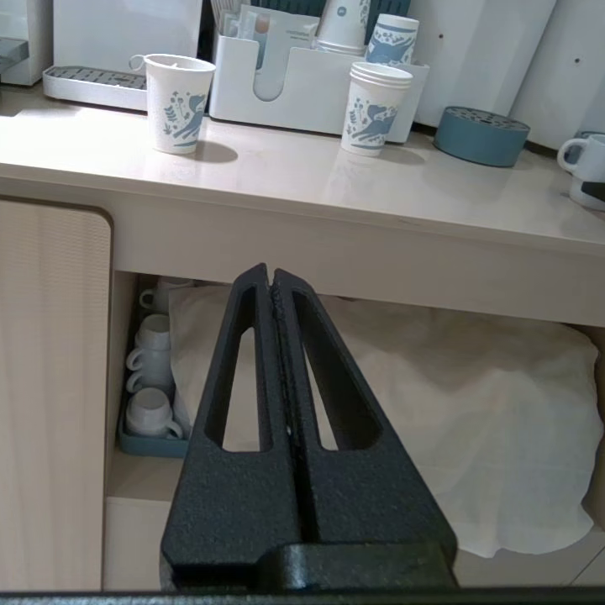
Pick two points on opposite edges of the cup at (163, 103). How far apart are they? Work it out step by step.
Real size ~ 10.2 cm
Edges: (153, 146), (175, 54)
Apparent size = sqrt((175 - 153)**2 + (146 - 54)**2) = 95 px
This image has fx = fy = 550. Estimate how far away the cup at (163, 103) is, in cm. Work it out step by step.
Distance = focal length * real size / apparent size = 550 * 10.2 / 95 = 59.1 cm
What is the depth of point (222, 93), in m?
0.713
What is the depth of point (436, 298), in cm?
61.3
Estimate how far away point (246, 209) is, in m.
0.545
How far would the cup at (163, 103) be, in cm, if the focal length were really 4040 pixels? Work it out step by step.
Distance = focal length * real size / apparent size = 4040 * 10.2 / 95 = 433.8 cm
